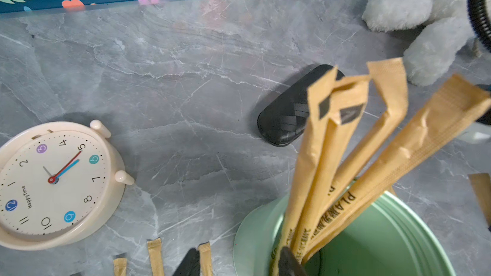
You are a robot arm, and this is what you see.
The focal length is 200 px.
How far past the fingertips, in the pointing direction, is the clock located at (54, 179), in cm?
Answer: Approx. 10.9 centimeters.
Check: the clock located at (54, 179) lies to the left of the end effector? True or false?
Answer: true
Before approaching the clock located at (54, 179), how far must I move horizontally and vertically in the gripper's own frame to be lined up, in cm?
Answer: 19.7 centimeters to the left / 3.8 centimeters down.
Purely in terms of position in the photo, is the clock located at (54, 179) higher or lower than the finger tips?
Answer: Higher.
